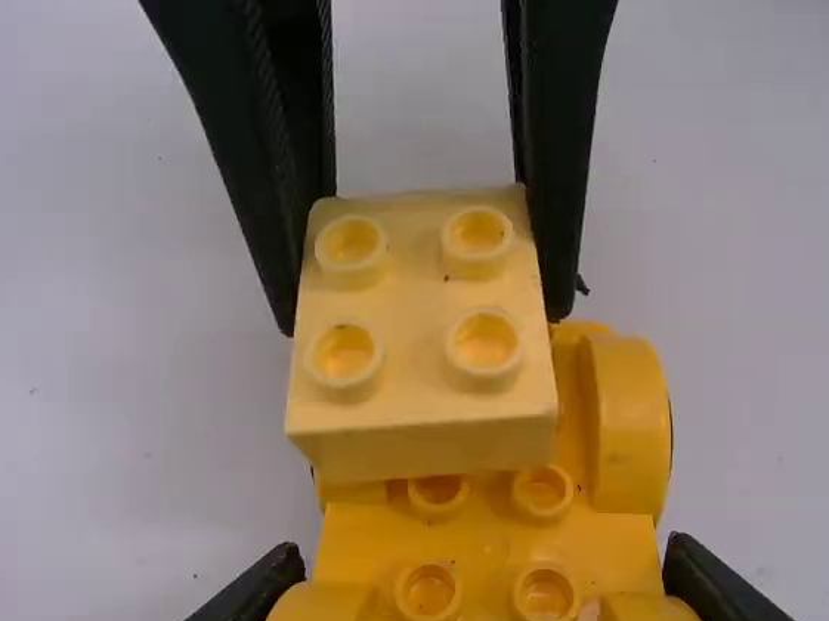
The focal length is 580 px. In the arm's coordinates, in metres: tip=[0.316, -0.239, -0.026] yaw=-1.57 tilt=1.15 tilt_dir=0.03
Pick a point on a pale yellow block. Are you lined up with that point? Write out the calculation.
Pale yellow block: at (420, 311)
Where the gripper would land if lowered vertically: (482, 569)
Gap right in the image ≈ -0.004 m
Gap up in the image ≈ 0.020 m
Image right, in the arm's axes = (cos(yaw), sin(yaw)) = (cos(-1.57), sin(-1.57)) = (0.001, -1.000)
Image up, in the arm's axes = (-sin(yaw), cos(yaw)) = (1.000, 0.001)
Move = gap right × image right + gap up × image up = -0.004 × (0.001, -1.000) + 0.020 × (1.000, 0.001) = (0.020, 0.004) m
New position = tip + move = (0.316, -0.239) + (0.020, 0.004) = (0.336, -0.235) m
Distance to move = √(0.020² + 0.004²) = 0.02040 m
Lined up (within 0.02 m)? 0.02040 ≥ 0.02, so no
